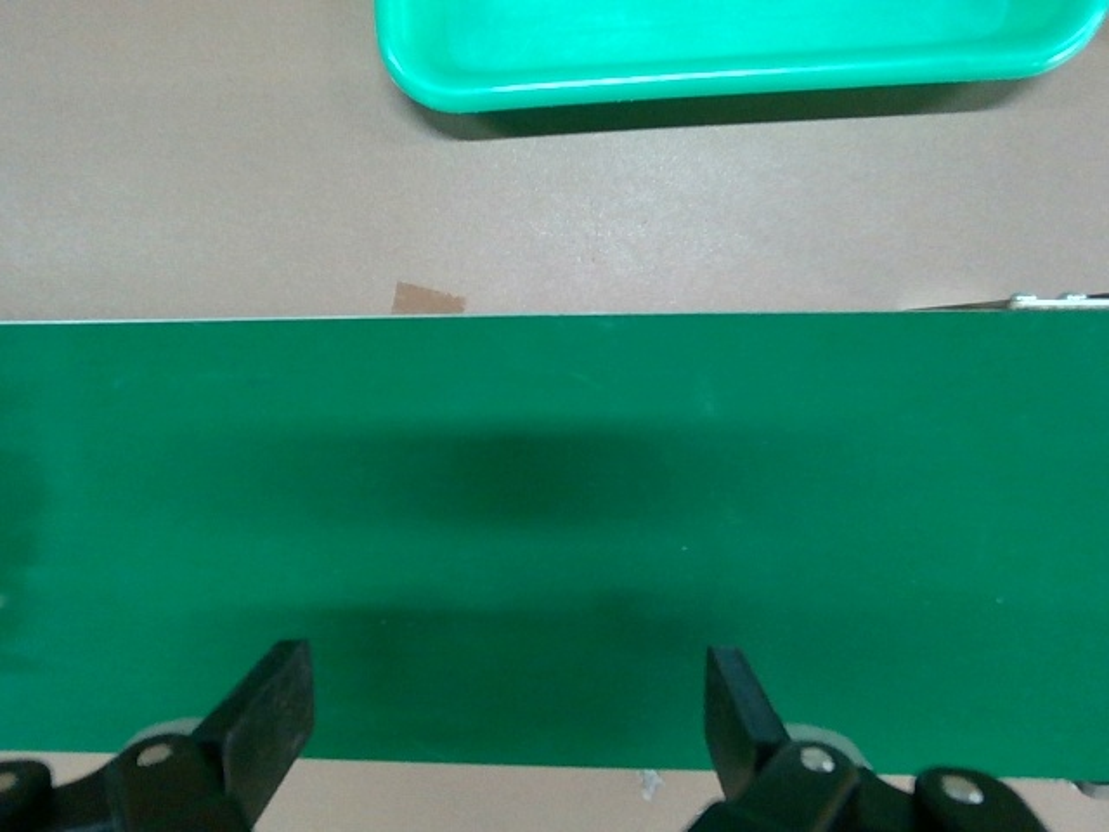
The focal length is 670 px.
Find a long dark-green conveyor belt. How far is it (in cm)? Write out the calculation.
Pixel: (510, 519)
Edge pixels: (554, 318), (554, 763)
Size in pixels = 763 - 318 = 445 px
Real size: about 14.4 cm
Depth = focal length * real size / size in pixels = 670 * 14.4 / 445 = 21.7 cm
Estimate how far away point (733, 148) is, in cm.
26.0
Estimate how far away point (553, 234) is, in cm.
26.9
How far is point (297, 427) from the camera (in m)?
0.21
